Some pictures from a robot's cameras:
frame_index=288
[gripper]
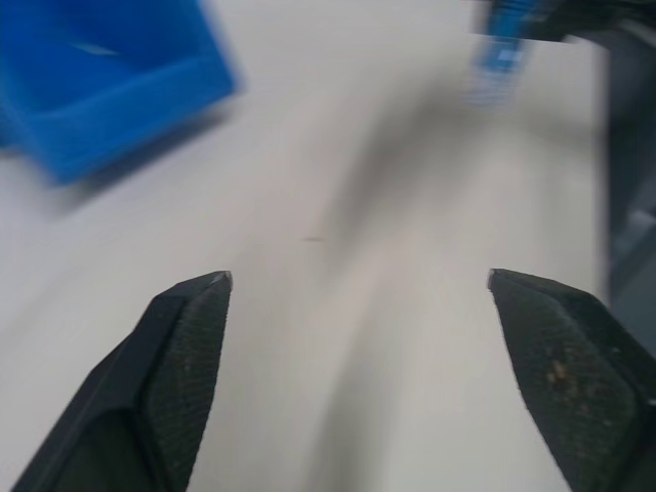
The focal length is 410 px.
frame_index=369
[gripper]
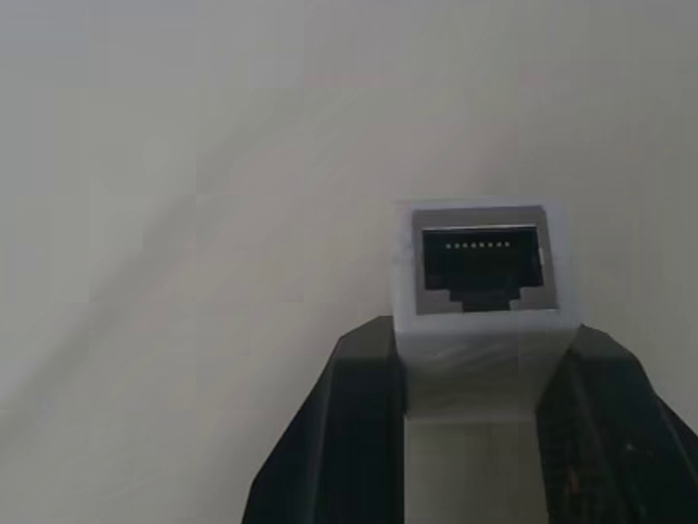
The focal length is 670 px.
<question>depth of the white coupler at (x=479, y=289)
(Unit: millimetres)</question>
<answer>78 millimeters</answer>
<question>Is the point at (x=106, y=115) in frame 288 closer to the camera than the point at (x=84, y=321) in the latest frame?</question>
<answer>no</answer>
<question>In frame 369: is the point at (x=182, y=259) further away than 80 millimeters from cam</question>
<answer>yes</answer>
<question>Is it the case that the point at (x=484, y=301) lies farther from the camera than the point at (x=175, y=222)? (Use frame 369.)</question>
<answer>no</answer>
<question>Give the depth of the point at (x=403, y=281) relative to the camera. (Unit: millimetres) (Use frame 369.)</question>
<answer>80 millimeters</answer>
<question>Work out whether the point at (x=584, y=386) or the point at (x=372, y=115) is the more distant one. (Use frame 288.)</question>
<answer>the point at (x=372, y=115)</answer>
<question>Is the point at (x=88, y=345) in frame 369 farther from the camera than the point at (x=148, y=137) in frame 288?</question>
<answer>no</answer>
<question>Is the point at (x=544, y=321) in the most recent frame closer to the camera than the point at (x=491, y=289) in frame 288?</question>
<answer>yes</answer>
